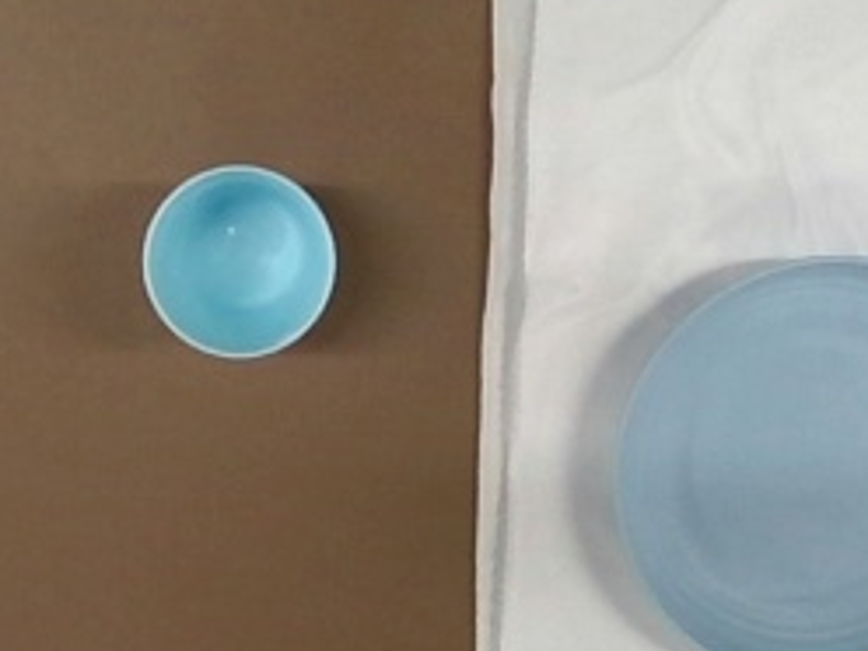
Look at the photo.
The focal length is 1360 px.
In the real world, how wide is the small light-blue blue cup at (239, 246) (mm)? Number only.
82
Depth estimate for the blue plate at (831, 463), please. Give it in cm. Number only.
62.7
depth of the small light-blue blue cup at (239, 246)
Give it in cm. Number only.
62.2
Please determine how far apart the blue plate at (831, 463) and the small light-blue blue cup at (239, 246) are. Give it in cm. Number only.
29.2
